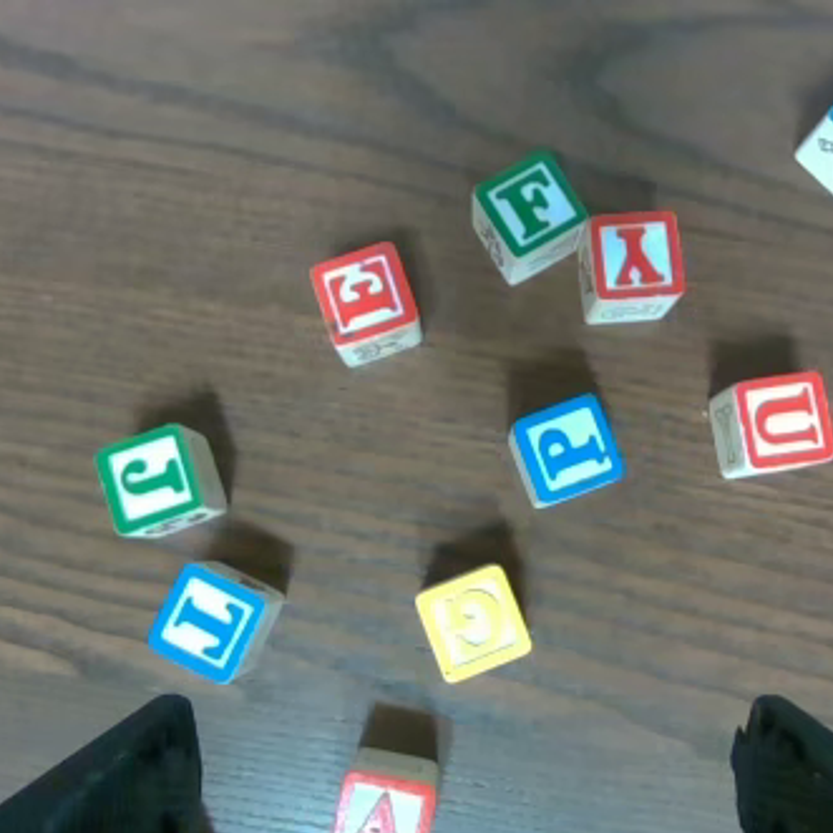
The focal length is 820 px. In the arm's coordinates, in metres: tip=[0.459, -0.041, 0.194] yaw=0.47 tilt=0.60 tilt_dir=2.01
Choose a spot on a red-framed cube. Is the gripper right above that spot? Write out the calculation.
Red-framed cube: at (363, 288)
Going straight down, the gripper lands at: (446, 634)
Offset right in the picture ≈ -0.029 m
Offset up in the picture ≈ 0.115 m
Picture right, in the arm's axes = (cos(yaw), sin(yaw)) = (cos(0.47), sin(0.47)) = (0.892, 0.453)
Picture up, in the arm's axes = (-sin(yaw), cos(yaw)) = (-0.453, 0.892)
Move = offset right × picture right + offset up × picture up = -0.029 × (0.892, 0.453) + 0.115 × (-0.453, 0.892) = (-0.078, 0.089) m
Target = tip + move = (0.459, -0.041) + (-0.078, 0.089) = (0.381, 0.048) m
Length of the move = √((-0.078)² + 0.089²) = 0.118 m
Lined up (within 0.02 m)? 0.118 ≥ 0.02, so no
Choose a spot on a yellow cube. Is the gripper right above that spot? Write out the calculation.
Yellow cube: at (469, 607)
Going straight down, the gripper lands at: (446, 634)
Offset right in the picture ≈ 0.008 m
Offset up in the picture ≈ 0.008 m
Picture right, in the arm's axes = (cos(yaw), sin(yaw)) = (cos(0.47), sin(0.47)) = (0.892, 0.453)
Picture up, in the arm's axes = (-sin(yaw), cos(yaw)) = (-0.453, 0.892)
Move = offset right × picture right + offset up × picture up = 0.008 × (0.892, 0.453) + 0.008 × (-0.453, 0.892) = (0.004, 0.011) m
Target = tip + move = (0.459, -0.041) + (0.004, 0.011) = (0.463, -0.030) m
Length of the move = √(0.004² + 0.011²) = 0.012 m
Lined up (within 0.02 m)? 0.012 < 0.02, so yes
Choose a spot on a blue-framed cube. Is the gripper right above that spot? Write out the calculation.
Blue-framed cube: at (564, 444)
Going straight down, the gripper lands at: (446, 634)
Offset right in the picture ≈ 0.038 m
Offset up in the picture ≈ 0.062 m
Picture right, in the arm's axes = (cos(yaw), sin(yaw)) = (cos(0.47), sin(0.47)) = (0.892, 0.453)
Picture up, in the arm's axes = (-sin(yaw), cos(yaw)) = (-0.453, 0.892)
Move = offset right × picture right + offset up × picture up = 0.038 × (0.892, 0.453) + 0.062 × (-0.453, 0.892) = (0.006, 0.073) m
Target = tip + move = (0.459, -0.041) + (0.006, 0.073) = (0.465, 0.032) m
Length of the move = √(0.006² + 0.073²) = 0.073 m
Lined up (within 0.02 m)? 0.073 ≥ 0.02, so no
